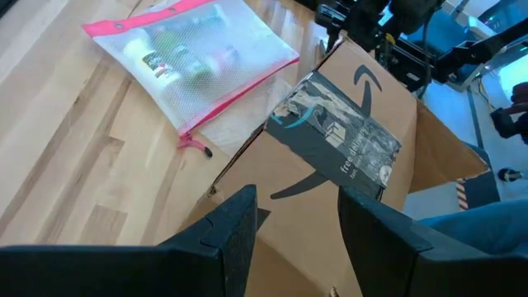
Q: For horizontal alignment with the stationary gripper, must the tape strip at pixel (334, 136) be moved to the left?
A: yes
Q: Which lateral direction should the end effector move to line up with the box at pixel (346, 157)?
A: right
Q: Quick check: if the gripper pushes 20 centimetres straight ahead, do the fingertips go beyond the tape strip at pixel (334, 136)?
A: yes
